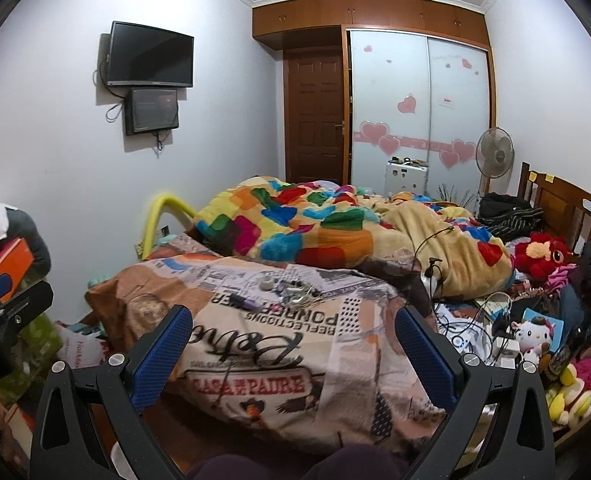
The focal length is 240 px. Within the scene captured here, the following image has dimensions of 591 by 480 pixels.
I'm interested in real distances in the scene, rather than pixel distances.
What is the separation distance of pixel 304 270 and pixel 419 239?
413 mm

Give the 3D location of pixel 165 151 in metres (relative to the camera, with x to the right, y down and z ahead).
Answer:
(-0.878, -0.601, 1.396)

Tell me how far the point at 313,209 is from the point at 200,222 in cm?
51.0

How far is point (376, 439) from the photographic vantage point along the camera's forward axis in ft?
1.057

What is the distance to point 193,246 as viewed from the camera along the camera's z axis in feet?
3.100

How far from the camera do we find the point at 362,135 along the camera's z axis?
6.984ft

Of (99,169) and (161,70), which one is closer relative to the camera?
(99,169)

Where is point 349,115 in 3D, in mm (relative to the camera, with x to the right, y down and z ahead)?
(526, -1196, 2068)

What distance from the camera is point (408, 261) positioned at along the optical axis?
694 millimetres

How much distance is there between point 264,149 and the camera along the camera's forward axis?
2753 mm

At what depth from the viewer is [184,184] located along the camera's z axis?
163.5cm

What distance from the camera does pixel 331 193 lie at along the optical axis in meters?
1.262

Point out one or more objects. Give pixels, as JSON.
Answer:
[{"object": "colourful blanket", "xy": [299, 224]}]

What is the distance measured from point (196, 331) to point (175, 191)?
1.355m

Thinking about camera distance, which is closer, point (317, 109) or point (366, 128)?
point (366, 128)

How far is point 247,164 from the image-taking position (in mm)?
2443

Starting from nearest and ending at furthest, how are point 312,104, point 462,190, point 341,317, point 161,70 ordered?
point 341,317, point 161,70, point 462,190, point 312,104

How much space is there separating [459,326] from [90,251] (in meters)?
1.662
